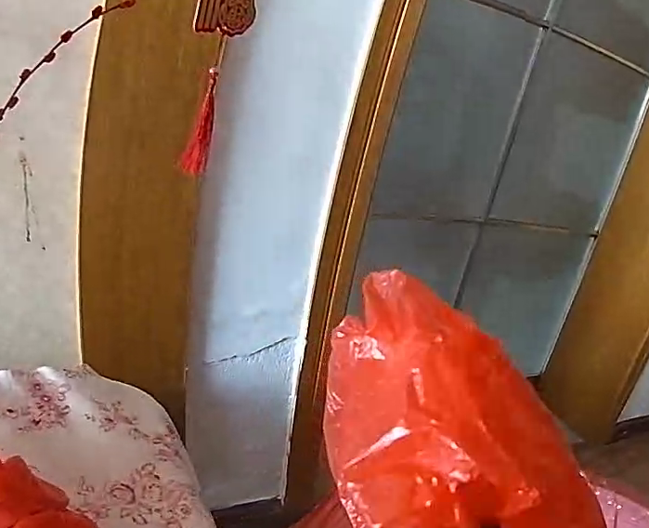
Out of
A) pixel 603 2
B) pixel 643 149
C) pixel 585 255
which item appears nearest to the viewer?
pixel 603 2

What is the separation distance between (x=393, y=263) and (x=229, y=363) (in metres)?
0.56

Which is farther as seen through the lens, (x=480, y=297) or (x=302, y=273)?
(x=480, y=297)

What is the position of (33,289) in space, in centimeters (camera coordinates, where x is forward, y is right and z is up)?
(72.2, -40.6, -1.2)

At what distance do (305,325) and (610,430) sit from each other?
1.11 m

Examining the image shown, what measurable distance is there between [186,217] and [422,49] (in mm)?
645

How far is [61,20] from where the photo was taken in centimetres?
60.0

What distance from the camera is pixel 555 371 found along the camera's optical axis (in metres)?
1.63

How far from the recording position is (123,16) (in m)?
0.61

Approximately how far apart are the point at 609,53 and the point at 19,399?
1450mm

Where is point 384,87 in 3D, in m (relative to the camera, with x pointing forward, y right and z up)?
(0.785, 0.074, 0.252)

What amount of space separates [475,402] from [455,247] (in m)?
1.29

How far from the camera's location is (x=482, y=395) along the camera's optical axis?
12.7 centimetres

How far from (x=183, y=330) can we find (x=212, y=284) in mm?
77

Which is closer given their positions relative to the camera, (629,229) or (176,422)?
(176,422)

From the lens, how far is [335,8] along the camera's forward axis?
28.47 inches

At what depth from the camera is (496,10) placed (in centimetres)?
113.6

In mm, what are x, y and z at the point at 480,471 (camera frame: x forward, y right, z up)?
(112, 33, -44)

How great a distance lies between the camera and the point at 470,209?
1348mm

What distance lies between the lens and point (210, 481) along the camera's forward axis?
0.98m

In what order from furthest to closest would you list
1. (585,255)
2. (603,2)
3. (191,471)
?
(585,255) > (603,2) > (191,471)

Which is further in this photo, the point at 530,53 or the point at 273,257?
the point at 530,53

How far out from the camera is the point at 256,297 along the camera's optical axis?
34.24 inches
